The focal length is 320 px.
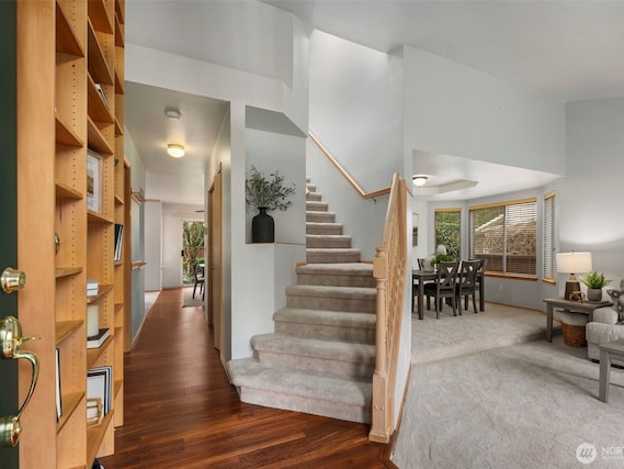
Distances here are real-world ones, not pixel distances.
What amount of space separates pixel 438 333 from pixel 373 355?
79.3 inches

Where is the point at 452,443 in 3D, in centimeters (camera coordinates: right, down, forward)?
(95, 140, 208)

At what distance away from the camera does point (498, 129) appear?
4059mm

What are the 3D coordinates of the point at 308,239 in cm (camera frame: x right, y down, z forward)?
(-3, 7, 423)

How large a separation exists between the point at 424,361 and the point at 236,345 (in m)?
2.09

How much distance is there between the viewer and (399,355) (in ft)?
7.71

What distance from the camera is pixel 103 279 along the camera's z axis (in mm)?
1984

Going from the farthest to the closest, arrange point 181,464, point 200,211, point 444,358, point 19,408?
point 200,211 → point 444,358 → point 181,464 → point 19,408

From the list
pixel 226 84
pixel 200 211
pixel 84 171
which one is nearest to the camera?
pixel 84 171

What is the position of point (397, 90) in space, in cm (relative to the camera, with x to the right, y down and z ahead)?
(97, -161, 349)

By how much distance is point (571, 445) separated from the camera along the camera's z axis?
6.68ft

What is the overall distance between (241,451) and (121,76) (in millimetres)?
2509

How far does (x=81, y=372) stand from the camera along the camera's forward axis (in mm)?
1386

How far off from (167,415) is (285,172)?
8.64 ft

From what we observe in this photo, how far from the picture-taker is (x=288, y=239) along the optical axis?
12.8ft

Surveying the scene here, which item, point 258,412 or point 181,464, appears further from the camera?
point 258,412

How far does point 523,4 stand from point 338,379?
3.64 m

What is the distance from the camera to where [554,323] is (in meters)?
4.70

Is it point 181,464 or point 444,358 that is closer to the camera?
point 181,464

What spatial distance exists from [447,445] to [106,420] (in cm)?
209

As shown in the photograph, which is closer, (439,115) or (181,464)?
(181,464)

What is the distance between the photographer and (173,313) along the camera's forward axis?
604 centimetres

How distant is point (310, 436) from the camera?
2071 millimetres
